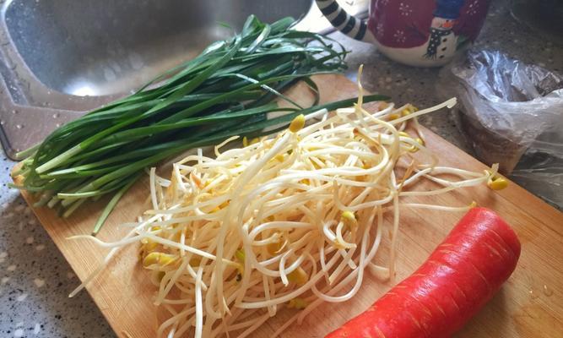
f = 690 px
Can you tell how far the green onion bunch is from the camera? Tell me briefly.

The camera is separated from the green onion bunch by 528 mm.

